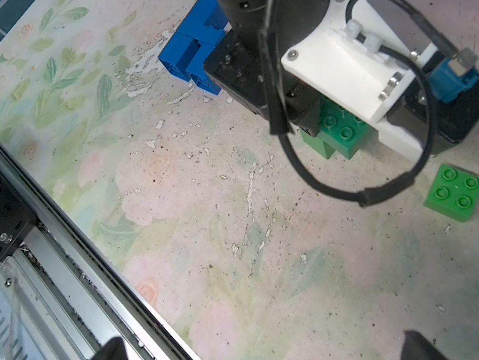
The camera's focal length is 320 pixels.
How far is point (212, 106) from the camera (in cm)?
37.4
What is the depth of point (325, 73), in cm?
16.8
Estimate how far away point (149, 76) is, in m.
0.423
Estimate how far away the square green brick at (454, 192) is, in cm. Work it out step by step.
Actual span ≈ 3.5 cm
Opposite edges: (445, 214), (463, 171)
Span in pixels = √((463 - 445)² + (214 - 171)²) = 47 px
Distance = focal length × actual span / span in pixels = 320 × 3.5 / 47 = 23.8 cm
